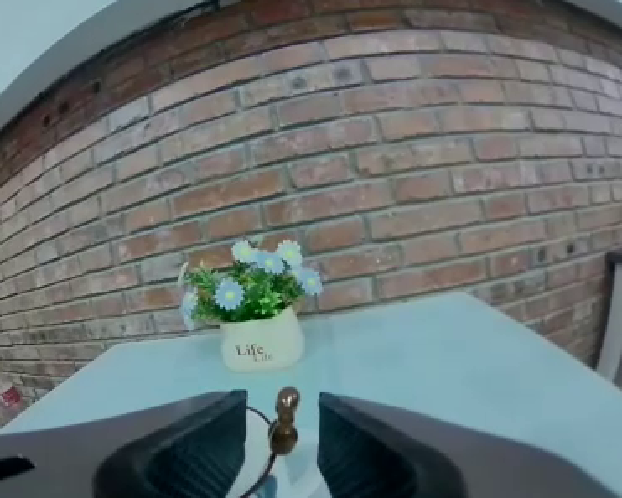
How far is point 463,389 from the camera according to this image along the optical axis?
230 mm

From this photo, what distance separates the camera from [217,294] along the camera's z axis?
0.923ft

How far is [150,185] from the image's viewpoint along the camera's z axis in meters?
0.454

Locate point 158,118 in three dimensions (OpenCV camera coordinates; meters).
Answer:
(-0.304, -0.278, 0.438)

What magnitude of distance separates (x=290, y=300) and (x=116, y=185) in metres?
0.465

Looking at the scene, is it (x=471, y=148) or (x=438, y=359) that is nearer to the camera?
(x=438, y=359)

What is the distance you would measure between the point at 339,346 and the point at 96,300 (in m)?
0.582

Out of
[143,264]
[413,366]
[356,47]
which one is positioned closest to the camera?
[413,366]

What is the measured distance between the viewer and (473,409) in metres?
0.199

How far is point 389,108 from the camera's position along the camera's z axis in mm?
441

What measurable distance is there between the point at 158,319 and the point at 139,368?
13.7 cm

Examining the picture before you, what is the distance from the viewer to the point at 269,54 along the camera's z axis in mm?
427

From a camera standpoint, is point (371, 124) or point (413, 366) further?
point (371, 124)

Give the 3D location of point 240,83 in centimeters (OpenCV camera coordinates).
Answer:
(-12.7, -32.3, 43.4)

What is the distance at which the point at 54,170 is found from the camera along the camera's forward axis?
443mm

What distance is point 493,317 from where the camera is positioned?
1.173 ft

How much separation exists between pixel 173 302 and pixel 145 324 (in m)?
0.104
